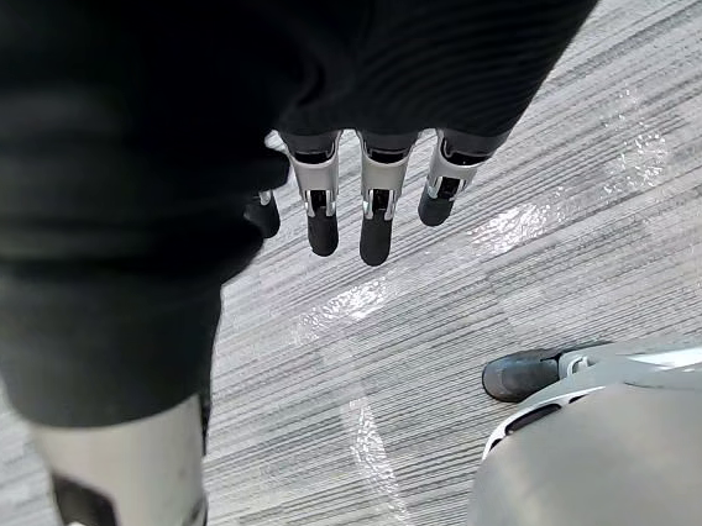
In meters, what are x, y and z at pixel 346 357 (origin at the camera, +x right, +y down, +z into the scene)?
(-0.008, 0.160, 0.622)

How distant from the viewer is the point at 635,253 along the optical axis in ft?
1.62

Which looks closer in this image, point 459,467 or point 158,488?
point 158,488

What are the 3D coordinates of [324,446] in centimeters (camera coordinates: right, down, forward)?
(-4.5, 30.8, 61.6)

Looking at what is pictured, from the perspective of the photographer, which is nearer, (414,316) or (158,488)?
(158,488)

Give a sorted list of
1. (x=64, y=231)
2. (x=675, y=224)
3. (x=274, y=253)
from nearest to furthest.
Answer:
(x=64, y=231)
(x=675, y=224)
(x=274, y=253)

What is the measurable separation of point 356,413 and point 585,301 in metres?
0.38

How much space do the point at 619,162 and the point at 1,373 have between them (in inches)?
25.19

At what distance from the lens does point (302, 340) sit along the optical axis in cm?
66.0

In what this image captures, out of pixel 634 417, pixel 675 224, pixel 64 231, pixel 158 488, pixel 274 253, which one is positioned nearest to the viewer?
pixel 64 231

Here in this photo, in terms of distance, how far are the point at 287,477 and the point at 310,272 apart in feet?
1.17

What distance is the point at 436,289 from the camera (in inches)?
22.87

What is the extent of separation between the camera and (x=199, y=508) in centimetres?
7.2

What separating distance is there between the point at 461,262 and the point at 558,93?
0.29 metres

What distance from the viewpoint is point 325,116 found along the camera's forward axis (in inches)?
2.80

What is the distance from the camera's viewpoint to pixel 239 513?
0.66m

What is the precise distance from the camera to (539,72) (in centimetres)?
7.0

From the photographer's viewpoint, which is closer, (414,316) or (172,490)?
(172,490)

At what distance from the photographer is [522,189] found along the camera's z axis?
555 mm

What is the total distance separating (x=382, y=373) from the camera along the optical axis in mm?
596

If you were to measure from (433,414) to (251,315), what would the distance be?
0.37 m

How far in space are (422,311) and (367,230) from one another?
44.4 cm

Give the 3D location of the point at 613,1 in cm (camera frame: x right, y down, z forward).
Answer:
(38.2, -38.1, 54.9)
